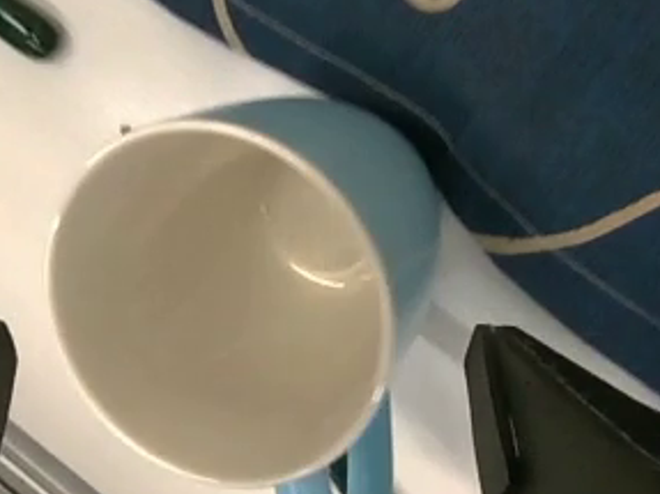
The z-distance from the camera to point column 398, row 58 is 26.1 cm.
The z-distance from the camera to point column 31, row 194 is 32.0 cm.
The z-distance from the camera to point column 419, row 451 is 29.8 cm.
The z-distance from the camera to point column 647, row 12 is 23.8 cm.
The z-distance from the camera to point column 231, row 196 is 26.0 cm.
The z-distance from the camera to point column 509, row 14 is 24.8 cm.
